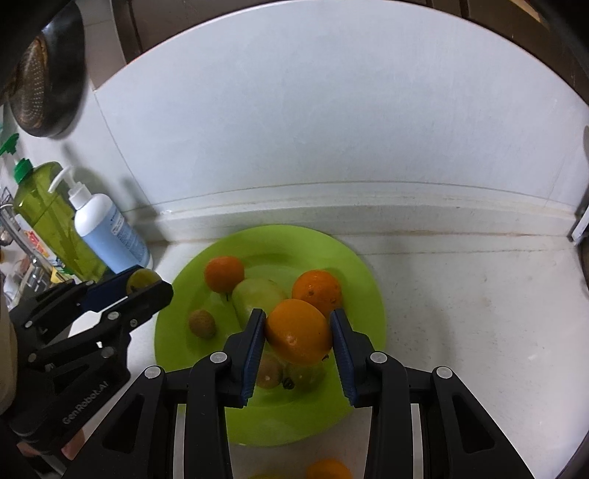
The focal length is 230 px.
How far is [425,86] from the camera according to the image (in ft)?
0.43

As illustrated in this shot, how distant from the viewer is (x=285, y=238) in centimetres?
24.8

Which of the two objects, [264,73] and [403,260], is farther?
[403,260]

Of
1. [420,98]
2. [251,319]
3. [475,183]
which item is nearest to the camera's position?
[251,319]

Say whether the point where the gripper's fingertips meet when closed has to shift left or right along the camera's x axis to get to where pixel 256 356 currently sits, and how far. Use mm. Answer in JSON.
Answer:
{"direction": "left", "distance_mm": 19}

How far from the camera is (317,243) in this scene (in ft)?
0.77

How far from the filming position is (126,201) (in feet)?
0.87

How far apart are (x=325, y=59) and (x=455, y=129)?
0.448 ft

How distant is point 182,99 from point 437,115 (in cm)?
23.8

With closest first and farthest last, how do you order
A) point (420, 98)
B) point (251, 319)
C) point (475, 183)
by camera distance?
1. point (251, 319)
2. point (420, 98)
3. point (475, 183)

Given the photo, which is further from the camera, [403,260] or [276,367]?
[403,260]

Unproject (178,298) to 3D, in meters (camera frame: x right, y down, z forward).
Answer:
(-0.129, 0.049, 0.218)

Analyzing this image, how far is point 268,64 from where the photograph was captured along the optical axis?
13.6cm

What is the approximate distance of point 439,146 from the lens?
0.17m

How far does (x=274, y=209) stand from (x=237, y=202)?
46mm

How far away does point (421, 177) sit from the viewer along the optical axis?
0.678 ft

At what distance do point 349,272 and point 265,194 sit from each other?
0.12 m

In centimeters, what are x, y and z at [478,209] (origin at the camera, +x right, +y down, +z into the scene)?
(21.6, -5.2, 20.5)

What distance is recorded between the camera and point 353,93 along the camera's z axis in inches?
5.97

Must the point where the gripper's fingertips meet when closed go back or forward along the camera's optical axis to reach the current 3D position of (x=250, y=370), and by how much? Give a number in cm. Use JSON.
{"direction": "back", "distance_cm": 5.1}

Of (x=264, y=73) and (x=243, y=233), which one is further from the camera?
(x=243, y=233)

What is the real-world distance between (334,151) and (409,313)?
0.17 m

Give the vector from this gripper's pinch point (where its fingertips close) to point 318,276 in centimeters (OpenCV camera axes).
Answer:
(1.6, -1.8, 5.4)

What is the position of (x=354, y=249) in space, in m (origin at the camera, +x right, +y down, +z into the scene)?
(0.064, -0.005, 0.249)

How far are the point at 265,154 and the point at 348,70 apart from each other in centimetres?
11.4

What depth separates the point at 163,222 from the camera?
27.4 cm

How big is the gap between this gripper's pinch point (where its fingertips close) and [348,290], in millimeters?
84
